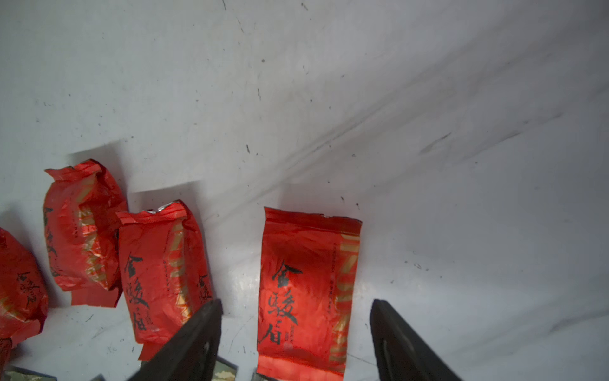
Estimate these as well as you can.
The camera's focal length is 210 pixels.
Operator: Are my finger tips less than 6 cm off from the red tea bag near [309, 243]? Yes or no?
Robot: Yes
